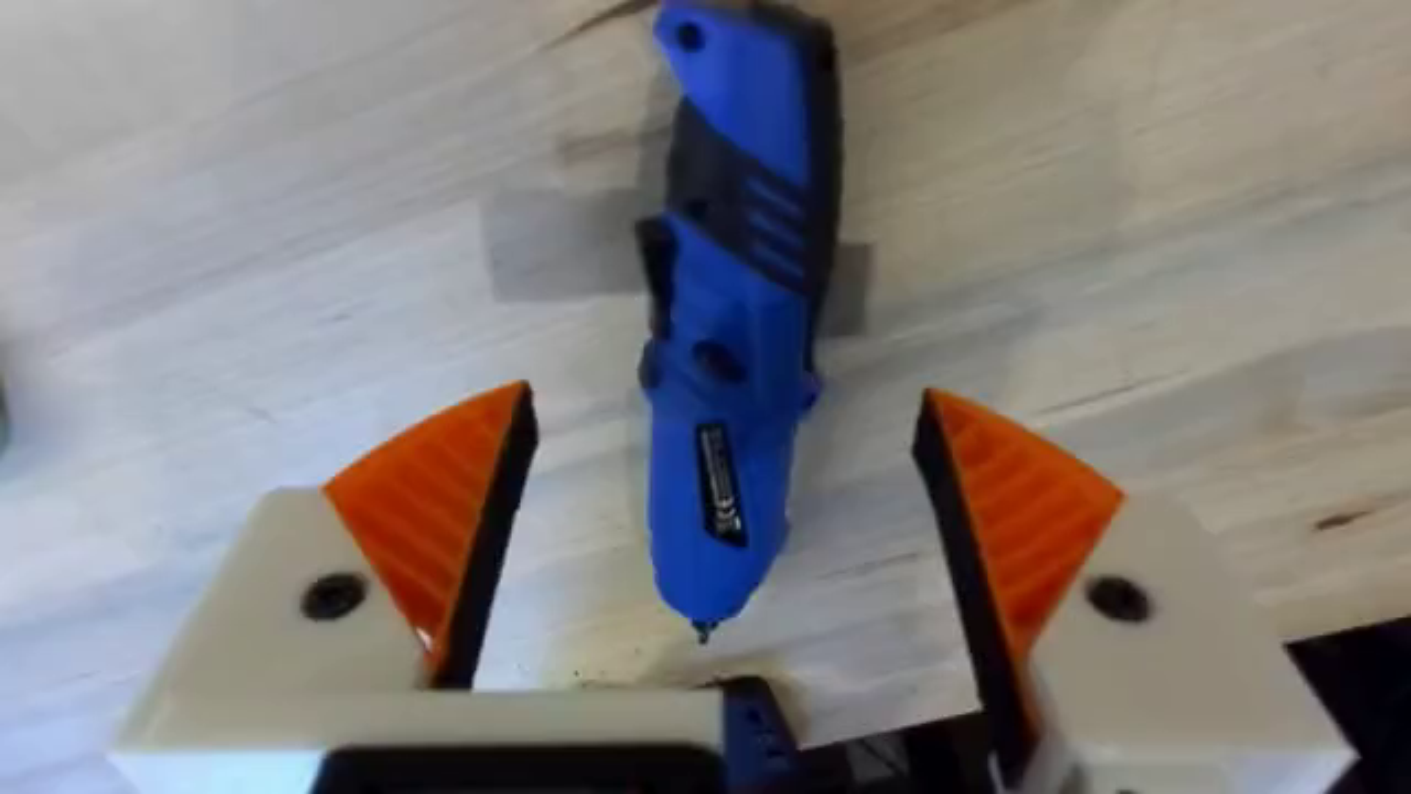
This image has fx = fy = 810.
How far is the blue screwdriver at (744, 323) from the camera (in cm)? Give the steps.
Physical span ≈ 4.7 cm
Edge pixels: (650, 315), (812, 329)
Span in the image = √((812 − 650)² + (329 − 315)²) = 163 px
Distance = focal length × physical span ÷ span in the image = 810 × 4.7 ÷ 163 = 23.4 cm
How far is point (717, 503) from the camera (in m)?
0.24
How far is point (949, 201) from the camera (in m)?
0.25
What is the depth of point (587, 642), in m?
0.35
